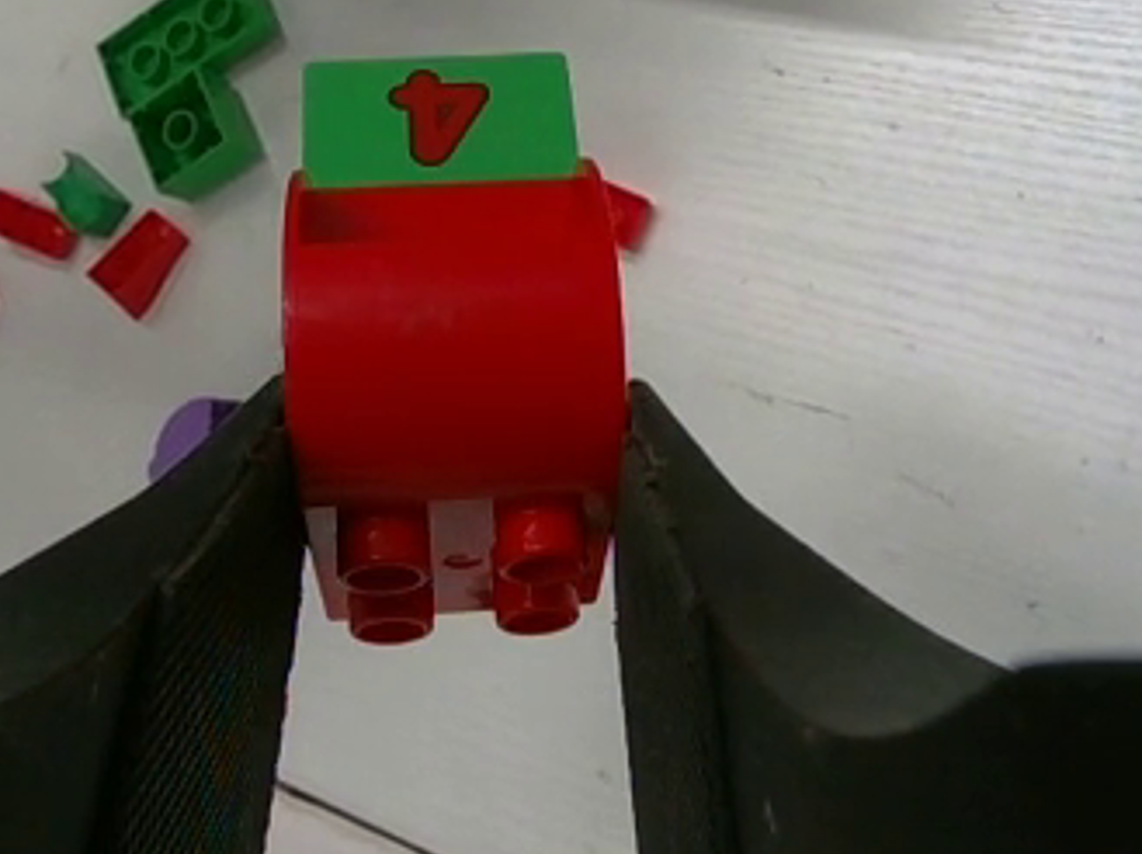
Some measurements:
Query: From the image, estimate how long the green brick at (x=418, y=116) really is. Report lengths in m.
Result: Around 0.030 m long.
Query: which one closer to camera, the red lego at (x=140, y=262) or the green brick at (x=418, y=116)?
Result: The closer one is the green brick.
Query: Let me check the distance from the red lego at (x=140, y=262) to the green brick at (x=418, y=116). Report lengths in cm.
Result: Looks like 32.7 cm.
